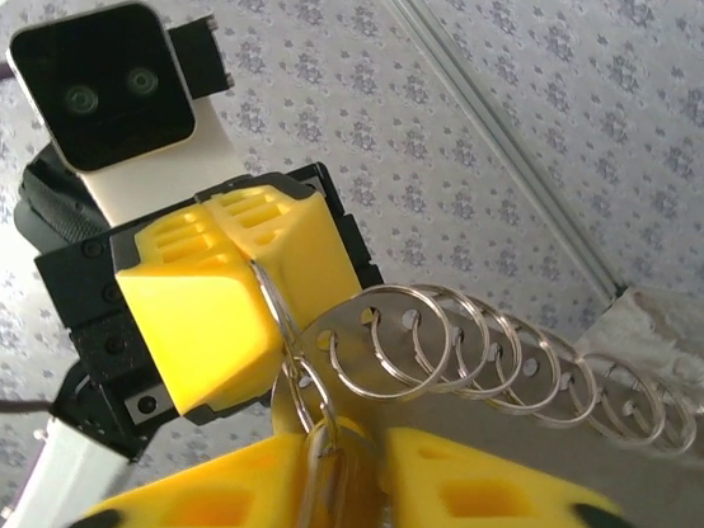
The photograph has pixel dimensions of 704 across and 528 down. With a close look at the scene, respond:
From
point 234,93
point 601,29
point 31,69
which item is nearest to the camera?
point 31,69

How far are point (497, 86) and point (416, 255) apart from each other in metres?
0.290

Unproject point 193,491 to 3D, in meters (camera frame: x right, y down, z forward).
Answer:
(-0.023, 0.033, 0.070)

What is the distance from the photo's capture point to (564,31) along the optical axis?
0.590m

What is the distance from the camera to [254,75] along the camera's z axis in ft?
2.405

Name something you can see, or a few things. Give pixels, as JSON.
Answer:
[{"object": "silver keyring", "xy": [503, 354]}]

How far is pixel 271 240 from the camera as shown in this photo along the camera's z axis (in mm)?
104

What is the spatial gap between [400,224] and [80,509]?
0.600 meters

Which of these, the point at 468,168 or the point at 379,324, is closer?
the point at 379,324

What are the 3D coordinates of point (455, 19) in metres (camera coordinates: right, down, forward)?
(0.151, -0.358, 0.727)

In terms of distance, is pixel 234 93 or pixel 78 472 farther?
pixel 234 93

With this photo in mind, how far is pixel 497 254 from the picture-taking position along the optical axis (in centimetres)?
85.4

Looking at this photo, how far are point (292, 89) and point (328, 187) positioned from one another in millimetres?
615

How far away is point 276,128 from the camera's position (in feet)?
2.449

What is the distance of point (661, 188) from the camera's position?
654mm

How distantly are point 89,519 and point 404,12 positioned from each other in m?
0.826

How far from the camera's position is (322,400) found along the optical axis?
9.0cm

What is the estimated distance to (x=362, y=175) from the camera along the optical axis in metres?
0.785
